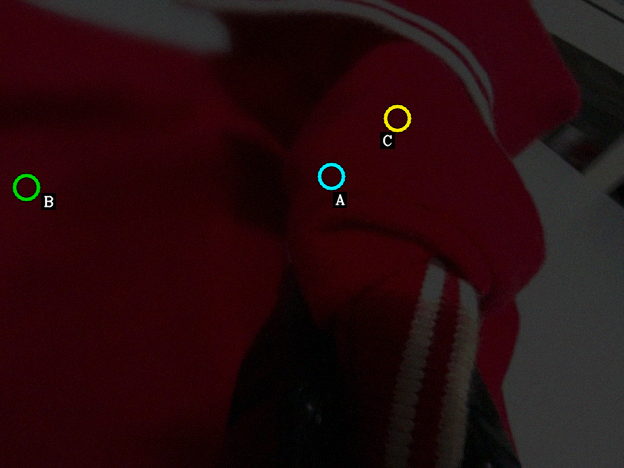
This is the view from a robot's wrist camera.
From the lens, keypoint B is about 12.9 cm away.
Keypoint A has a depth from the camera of 6.0 cm.
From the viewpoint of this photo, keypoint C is 6.4 cm away.
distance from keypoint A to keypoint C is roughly 1.5 cm
